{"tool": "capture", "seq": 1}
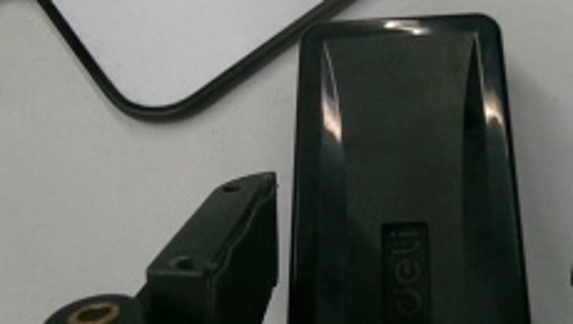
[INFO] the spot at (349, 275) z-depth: 9.2 cm
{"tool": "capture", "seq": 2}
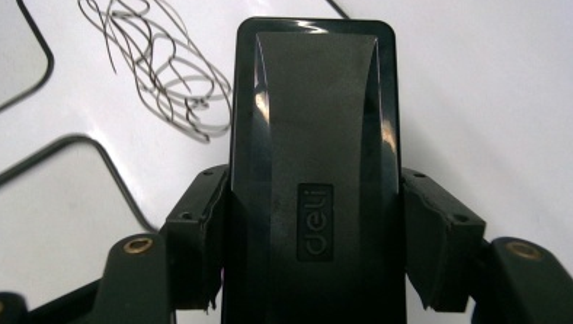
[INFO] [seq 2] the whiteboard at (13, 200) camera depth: 16.3 cm
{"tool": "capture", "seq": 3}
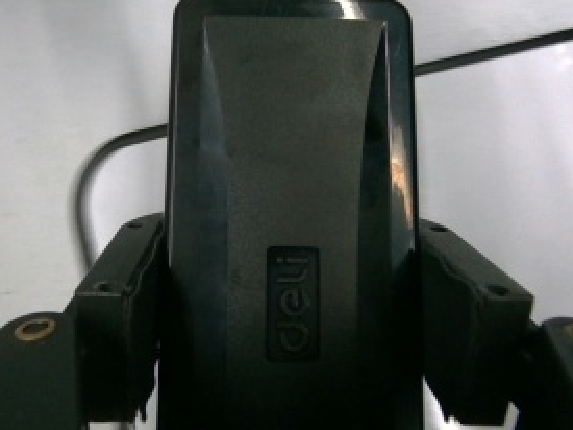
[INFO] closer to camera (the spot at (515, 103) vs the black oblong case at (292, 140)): the black oblong case at (292, 140)
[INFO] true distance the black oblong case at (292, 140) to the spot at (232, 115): 1.1 cm
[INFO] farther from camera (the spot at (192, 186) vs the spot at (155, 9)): the spot at (155, 9)
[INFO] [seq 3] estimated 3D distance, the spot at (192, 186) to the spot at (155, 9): 7.2 cm
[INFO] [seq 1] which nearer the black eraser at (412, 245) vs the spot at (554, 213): the black eraser at (412, 245)
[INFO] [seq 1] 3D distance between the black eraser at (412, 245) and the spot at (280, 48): 8.9 cm
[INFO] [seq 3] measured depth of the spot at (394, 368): 7.7 cm
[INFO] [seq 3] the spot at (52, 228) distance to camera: 11.0 cm
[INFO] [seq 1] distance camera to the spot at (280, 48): 16.3 cm
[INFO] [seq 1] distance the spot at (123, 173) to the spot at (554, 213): 11.8 cm
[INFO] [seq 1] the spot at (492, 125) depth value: 9.5 cm
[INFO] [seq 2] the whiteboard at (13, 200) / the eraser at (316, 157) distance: 17.7 cm
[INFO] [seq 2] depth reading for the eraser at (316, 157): 7.7 cm
